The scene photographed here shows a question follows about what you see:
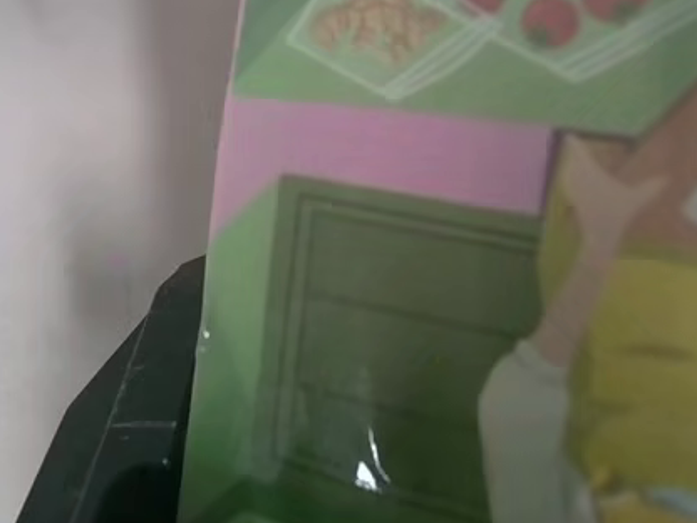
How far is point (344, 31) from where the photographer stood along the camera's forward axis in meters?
0.061

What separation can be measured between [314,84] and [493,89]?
16mm

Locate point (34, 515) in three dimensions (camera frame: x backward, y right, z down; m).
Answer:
(-0.059, -0.028, 0.023)

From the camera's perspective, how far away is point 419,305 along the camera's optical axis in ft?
0.199

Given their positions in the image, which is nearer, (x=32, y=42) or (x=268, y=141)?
(x=268, y=141)

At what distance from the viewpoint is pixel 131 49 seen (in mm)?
106

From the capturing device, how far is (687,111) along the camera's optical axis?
60 millimetres

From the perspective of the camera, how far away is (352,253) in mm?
61

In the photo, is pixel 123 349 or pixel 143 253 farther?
pixel 143 253

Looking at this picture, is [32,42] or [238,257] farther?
[32,42]

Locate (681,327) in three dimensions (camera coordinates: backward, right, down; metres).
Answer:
(-0.061, 0.030, 0.006)

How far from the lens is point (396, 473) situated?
0.061m

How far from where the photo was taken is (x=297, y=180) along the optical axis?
2.41 inches

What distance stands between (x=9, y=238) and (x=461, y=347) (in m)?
0.082

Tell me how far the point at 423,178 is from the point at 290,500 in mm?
32

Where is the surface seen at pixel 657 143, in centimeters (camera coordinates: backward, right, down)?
(-6.1, 2.8, -1.1)

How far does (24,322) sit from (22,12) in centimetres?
5.1

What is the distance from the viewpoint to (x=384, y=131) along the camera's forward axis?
2.37 inches

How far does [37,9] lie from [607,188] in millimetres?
93

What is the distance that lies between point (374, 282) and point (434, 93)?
0.059 ft

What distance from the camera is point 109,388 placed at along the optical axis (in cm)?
6.8
